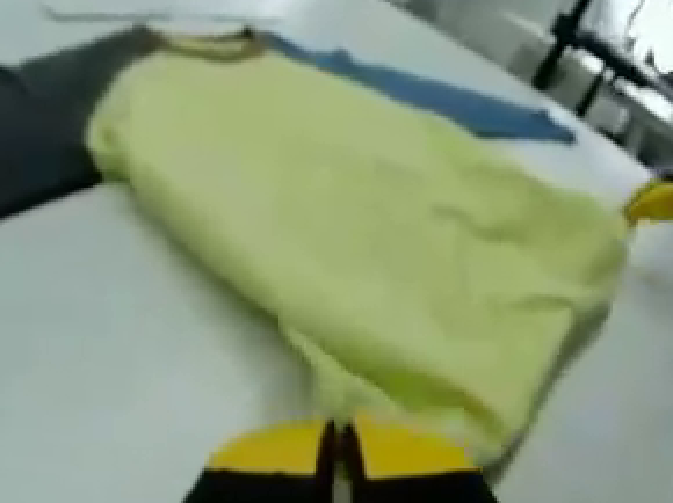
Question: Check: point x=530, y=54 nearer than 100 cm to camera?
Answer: no

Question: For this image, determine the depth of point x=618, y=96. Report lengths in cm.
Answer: 181.5 cm

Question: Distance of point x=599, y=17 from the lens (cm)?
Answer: 92.6 cm

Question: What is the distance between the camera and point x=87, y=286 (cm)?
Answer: 18.2 cm

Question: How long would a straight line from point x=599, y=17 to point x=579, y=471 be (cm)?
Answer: 108.5 cm

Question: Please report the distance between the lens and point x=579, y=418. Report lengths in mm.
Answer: 225 mm

